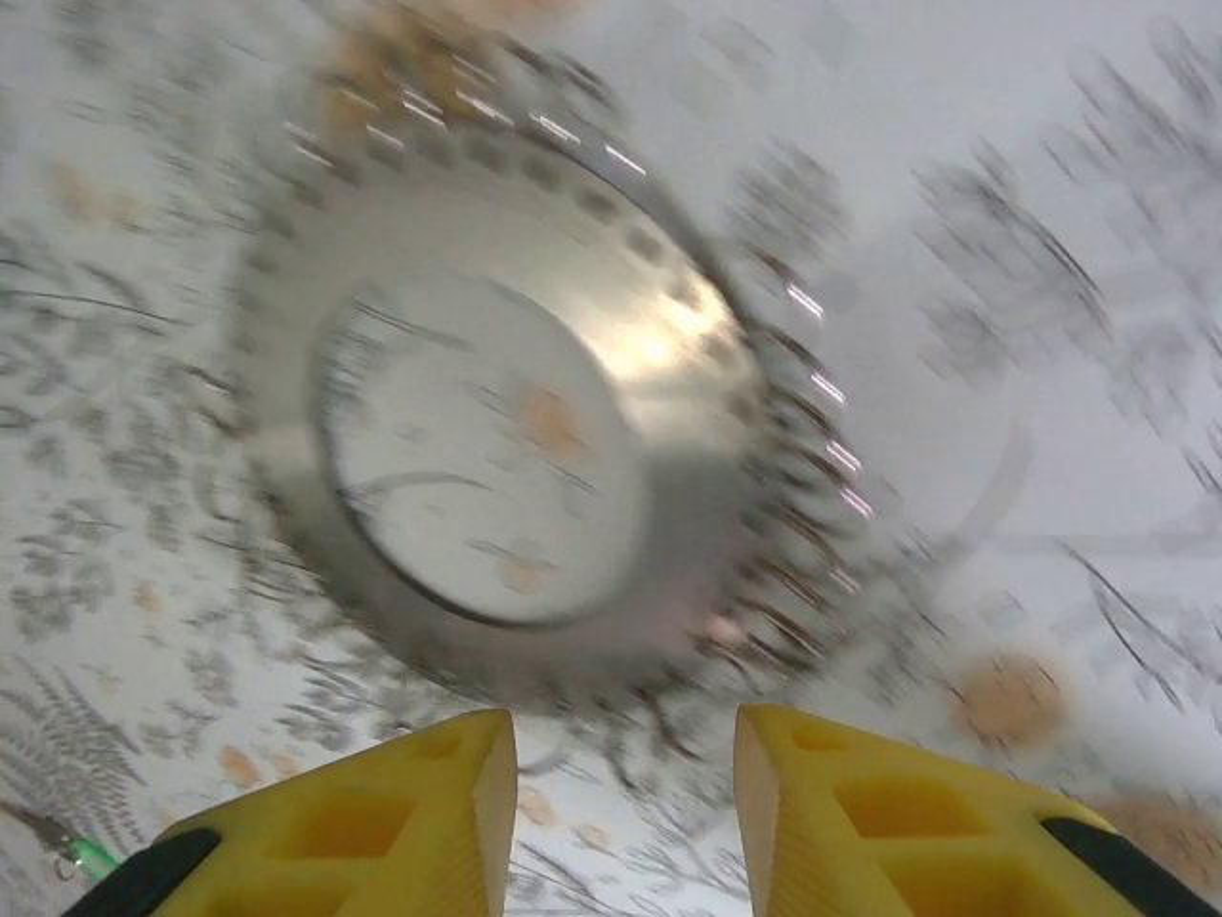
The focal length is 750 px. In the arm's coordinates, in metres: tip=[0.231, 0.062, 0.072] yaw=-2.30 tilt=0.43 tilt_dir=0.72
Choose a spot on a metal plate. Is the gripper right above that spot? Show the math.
Metal plate: at (503, 381)
Going straight down, the gripper lands at: (756, 525)
Error right in the picture ≈ -0.056 m
Error up in the picture ≈ 0.024 m
Picture right, in the arm's axes = (cos(yaw), sin(yaw)) = (cos(-2.30), sin(-2.30)) = (-0.666, -0.746)
Picture up, in the arm's axes = (-sin(yaw), cos(yaw)) = (0.746, -0.666)
Move = error right × picture right + error up × picture up = -0.056 × (-0.666, -0.746) + 0.024 × (0.746, -0.666) = (0.055, 0.026) m
Target = tip + move = (0.231, 0.062) + (0.055, 0.026) = (0.286, 0.088) m
Distance to move = √(0.055² + 0.026²) = 0.061 m
Lined up (within 0.02 m)? 0.061 ≥ 0.02, so no
